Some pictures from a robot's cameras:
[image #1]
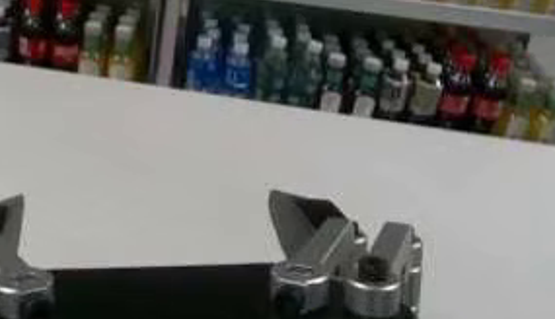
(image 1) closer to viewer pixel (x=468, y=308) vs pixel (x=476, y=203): pixel (x=468, y=308)
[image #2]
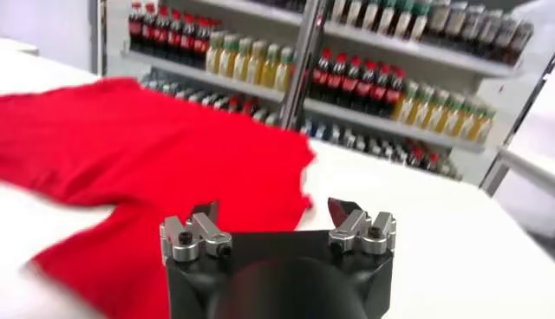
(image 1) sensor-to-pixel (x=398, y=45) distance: 1662 mm
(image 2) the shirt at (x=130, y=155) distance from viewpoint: 339 mm
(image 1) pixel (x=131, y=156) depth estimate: 497 mm
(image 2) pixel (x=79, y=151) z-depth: 331 mm
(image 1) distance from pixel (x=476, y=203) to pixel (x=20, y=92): 393 mm
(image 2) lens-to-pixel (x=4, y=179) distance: 275 mm
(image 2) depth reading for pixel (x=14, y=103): 396 mm
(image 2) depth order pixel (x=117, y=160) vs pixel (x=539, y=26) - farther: pixel (x=539, y=26)
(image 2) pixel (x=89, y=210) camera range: 263 mm
